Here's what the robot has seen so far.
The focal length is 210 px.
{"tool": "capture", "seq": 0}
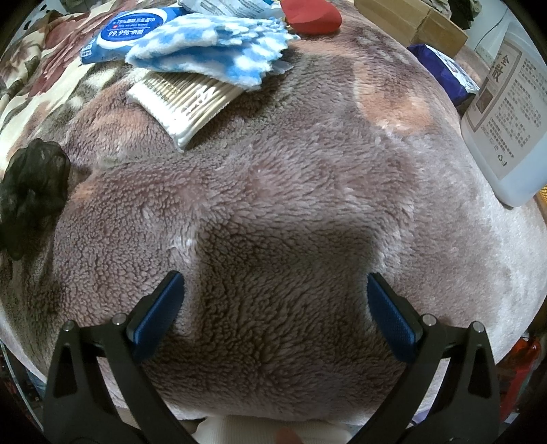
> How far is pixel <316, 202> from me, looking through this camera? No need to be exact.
roughly 8 cm
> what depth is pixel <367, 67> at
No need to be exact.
roughly 11 cm
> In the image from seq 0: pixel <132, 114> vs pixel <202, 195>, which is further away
pixel <132, 114>
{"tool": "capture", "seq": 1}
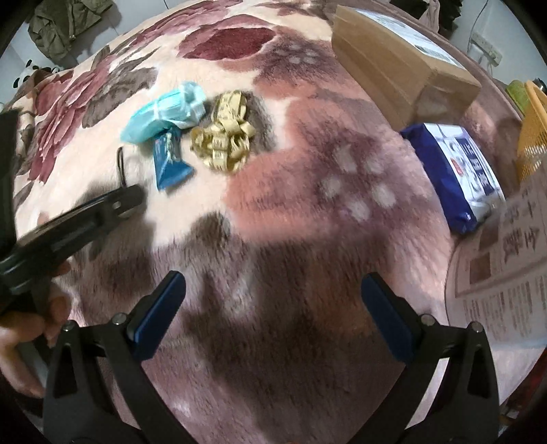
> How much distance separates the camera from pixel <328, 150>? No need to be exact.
roughly 14 cm
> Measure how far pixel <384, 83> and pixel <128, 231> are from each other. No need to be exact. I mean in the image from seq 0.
roughly 17 cm
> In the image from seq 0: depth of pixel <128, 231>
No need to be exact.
roughly 8 cm
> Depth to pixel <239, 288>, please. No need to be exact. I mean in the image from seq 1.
roughly 13 cm
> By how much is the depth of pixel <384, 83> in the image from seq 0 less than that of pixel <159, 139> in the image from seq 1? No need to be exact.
6 cm
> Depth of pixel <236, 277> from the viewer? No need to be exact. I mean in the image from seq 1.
roughly 13 cm
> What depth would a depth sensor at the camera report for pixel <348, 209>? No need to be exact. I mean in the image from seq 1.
roughly 13 cm
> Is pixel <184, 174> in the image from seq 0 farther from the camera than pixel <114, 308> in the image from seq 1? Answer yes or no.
no
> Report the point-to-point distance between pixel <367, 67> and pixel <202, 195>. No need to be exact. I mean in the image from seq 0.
roughly 14 cm
